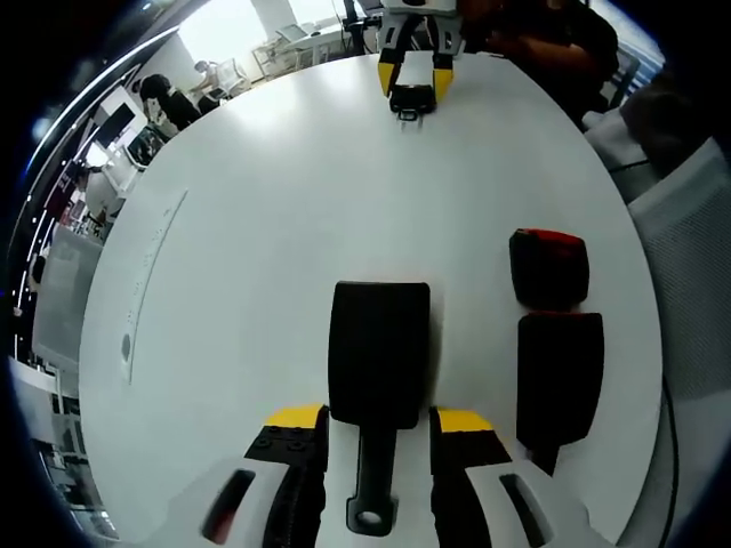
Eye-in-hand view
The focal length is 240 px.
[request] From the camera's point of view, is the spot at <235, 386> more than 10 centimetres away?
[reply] yes
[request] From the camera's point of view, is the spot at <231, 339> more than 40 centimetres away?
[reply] no
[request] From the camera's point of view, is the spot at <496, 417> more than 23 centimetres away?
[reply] no
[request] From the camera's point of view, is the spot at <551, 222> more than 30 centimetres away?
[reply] no
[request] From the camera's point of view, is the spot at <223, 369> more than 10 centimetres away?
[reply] yes
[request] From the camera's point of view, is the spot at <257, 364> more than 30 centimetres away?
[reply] no
